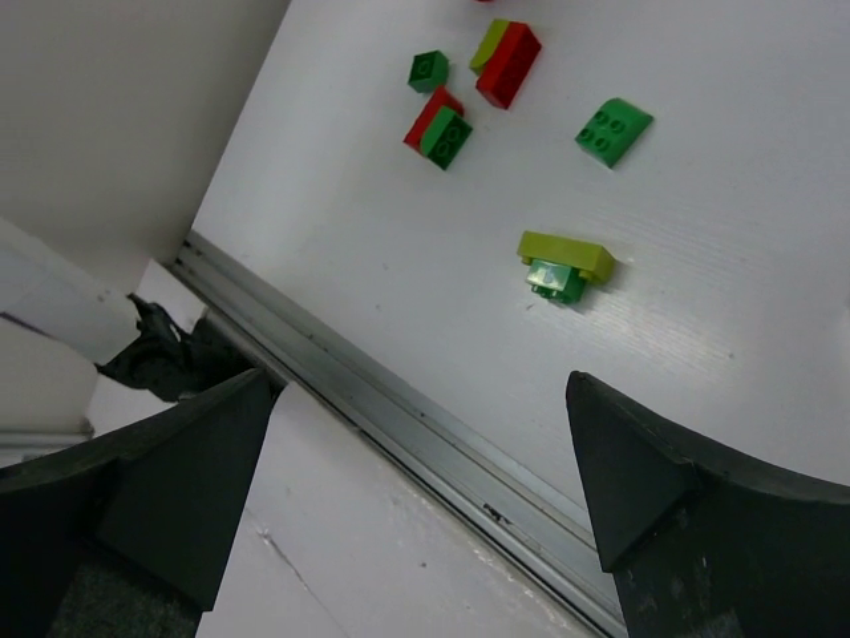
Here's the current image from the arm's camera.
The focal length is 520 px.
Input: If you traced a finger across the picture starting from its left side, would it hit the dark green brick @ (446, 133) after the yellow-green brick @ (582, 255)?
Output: no
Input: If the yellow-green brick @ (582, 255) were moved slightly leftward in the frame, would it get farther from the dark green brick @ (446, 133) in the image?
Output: no
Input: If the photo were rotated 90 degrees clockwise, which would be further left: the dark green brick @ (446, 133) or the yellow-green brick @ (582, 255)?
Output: the yellow-green brick
